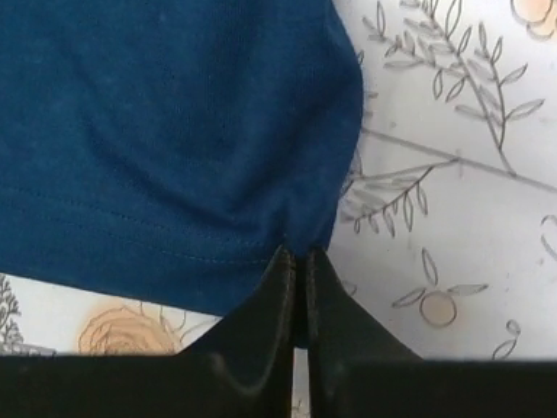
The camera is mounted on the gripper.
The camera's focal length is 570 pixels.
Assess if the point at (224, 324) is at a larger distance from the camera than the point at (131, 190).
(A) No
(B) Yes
A
